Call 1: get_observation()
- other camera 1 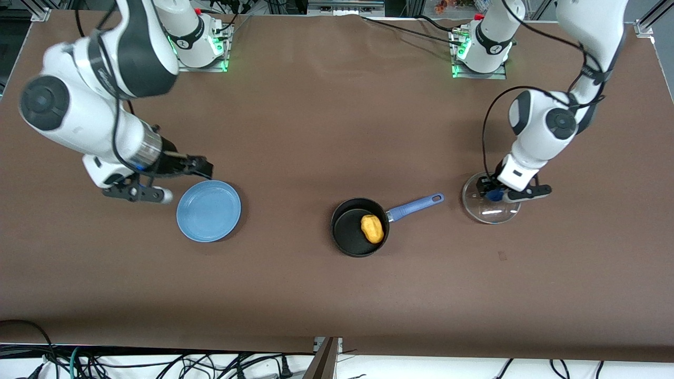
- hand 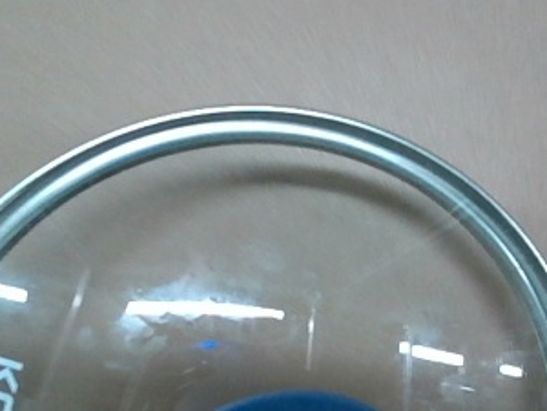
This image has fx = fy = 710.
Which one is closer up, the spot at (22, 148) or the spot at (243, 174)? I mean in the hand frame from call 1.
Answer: the spot at (243, 174)
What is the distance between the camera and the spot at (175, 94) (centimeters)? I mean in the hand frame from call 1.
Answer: about 20.9 cm
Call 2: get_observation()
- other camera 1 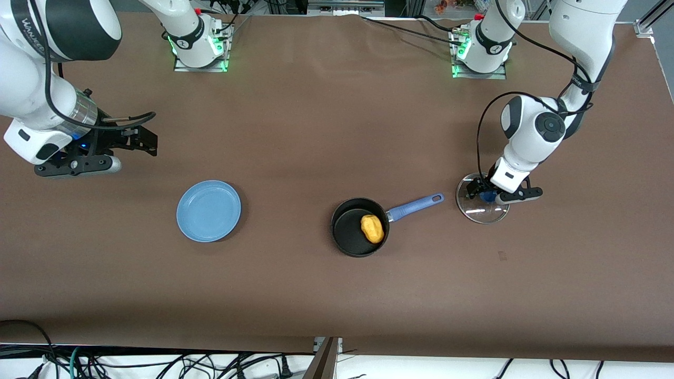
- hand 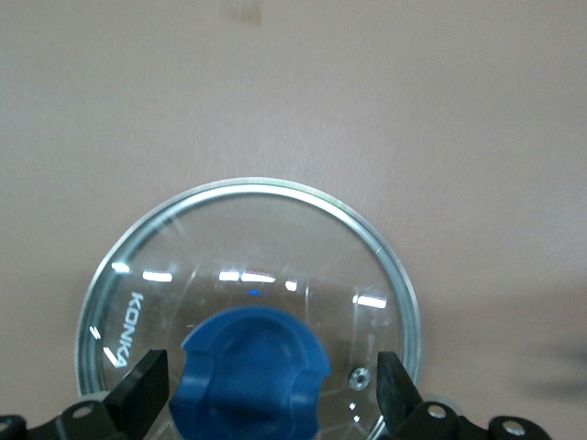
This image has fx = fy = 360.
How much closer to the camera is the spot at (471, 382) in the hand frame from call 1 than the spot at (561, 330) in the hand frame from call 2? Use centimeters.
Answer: 2.7 cm
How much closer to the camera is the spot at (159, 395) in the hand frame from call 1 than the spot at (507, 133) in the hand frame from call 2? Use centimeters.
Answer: 2.6 cm
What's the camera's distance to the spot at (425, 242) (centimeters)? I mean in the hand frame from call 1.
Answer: about 17.4 cm
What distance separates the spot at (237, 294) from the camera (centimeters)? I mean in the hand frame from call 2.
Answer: about 18.3 cm
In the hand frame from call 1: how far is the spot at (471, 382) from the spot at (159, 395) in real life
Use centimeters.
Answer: about 7.7 cm
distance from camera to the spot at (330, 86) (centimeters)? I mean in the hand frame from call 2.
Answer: about 19.1 cm
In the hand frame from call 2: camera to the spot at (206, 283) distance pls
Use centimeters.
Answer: about 18.2 cm
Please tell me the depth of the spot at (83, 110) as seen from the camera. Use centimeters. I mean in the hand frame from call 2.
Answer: about 18.1 cm
